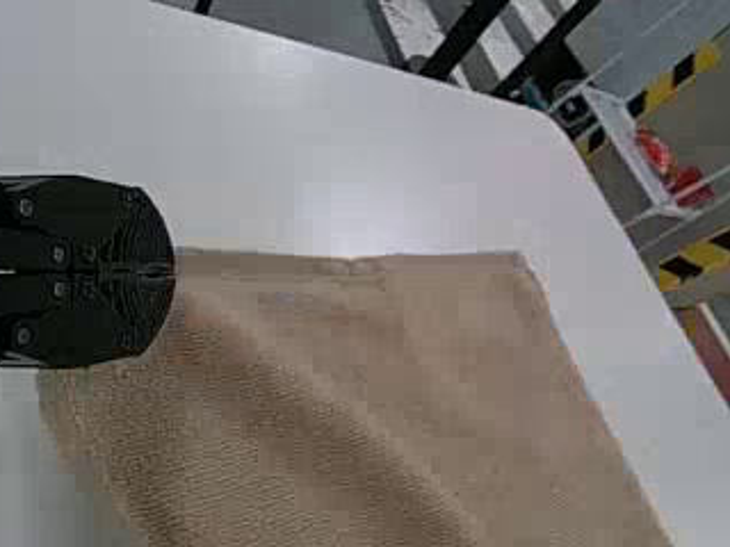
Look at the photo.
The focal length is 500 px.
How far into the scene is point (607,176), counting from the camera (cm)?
approximately 209.6 centimeters
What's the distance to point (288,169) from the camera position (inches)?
approximately 12.1 inches
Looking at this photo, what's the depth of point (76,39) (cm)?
approximately 26.8 centimeters
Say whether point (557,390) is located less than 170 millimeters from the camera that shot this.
no
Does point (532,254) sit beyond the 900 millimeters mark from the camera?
no
